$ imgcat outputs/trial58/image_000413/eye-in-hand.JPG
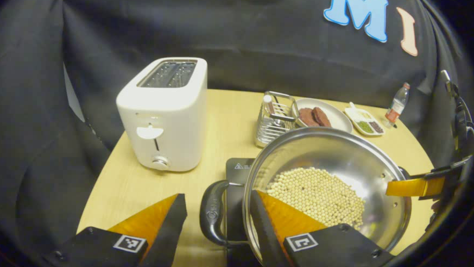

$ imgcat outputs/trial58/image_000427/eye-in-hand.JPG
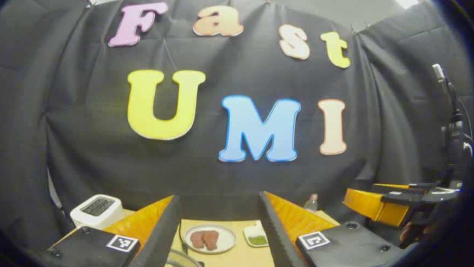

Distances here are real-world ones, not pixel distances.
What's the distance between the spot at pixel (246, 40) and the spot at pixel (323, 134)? 66.5 centimetres
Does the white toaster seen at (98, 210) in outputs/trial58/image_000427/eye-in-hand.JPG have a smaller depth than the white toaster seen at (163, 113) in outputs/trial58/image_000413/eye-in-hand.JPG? no
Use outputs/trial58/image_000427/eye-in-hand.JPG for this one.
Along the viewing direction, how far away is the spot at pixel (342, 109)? 83.2 centimetres
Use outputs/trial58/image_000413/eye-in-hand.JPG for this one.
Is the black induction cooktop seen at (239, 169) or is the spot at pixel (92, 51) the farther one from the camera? the spot at pixel (92, 51)
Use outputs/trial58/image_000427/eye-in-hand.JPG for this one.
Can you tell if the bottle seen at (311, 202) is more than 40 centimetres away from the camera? yes
